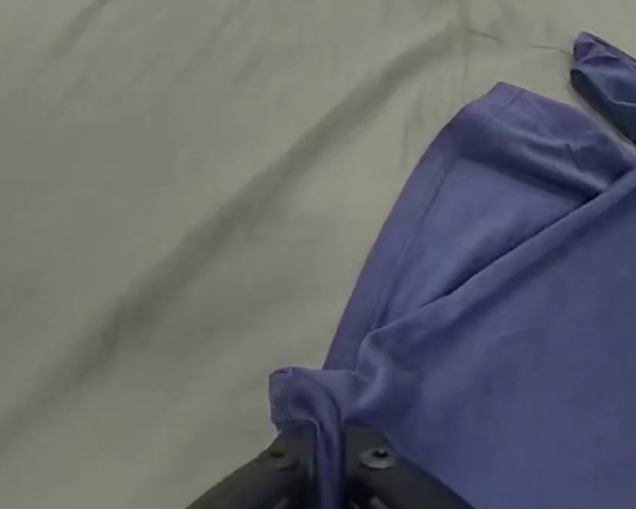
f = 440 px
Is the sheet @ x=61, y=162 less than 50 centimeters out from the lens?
yes

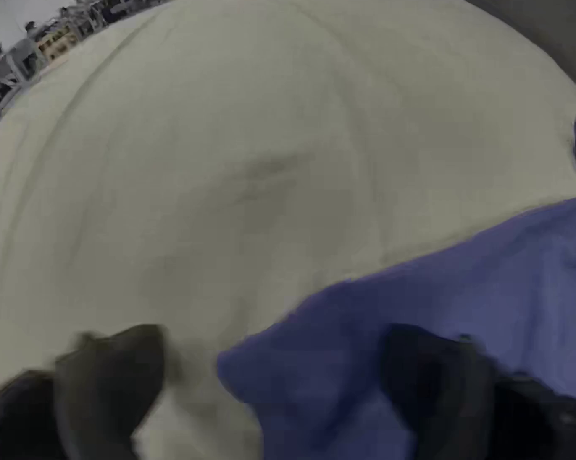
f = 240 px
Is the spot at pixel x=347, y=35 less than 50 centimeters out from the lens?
yes

